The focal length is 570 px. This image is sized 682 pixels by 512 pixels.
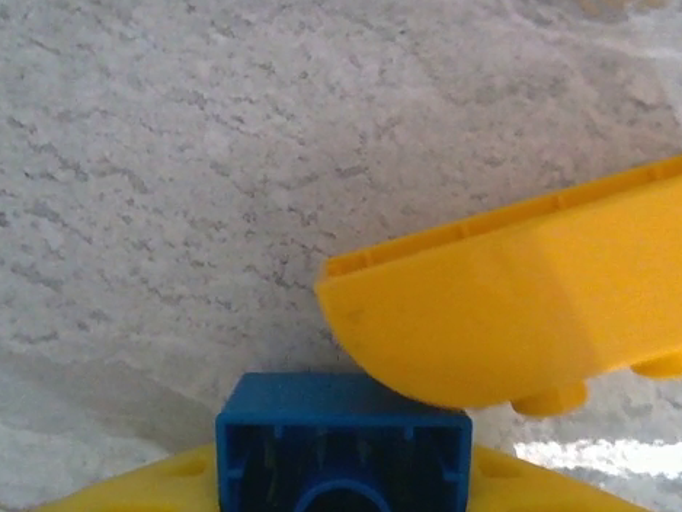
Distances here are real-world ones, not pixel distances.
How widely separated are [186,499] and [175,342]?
0.098 ft

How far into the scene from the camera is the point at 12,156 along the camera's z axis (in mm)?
91

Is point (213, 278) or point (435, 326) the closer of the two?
point (435, 326)

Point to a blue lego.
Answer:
(343, 495)

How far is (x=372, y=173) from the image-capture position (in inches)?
3.65

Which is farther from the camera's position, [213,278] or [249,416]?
[213,278]

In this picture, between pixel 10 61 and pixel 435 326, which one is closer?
pixel 435 326

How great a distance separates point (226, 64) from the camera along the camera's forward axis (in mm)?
91

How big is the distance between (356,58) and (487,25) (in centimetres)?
2.2

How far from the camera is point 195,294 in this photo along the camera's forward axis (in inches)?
3.68

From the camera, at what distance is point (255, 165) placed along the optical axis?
92 mm

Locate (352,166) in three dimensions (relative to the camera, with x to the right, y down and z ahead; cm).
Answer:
(0.2, -1.4, 9.3)

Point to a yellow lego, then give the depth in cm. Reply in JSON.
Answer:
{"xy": [559, 298], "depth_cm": 6.3}

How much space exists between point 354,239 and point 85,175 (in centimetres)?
4.5

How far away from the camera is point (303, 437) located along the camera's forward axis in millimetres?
83

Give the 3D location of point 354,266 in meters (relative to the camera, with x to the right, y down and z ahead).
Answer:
(0.002, 0.002, 0.082)

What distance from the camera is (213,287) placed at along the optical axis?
9.3 cm

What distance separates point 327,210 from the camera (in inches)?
3.66

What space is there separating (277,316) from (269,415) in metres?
0.03
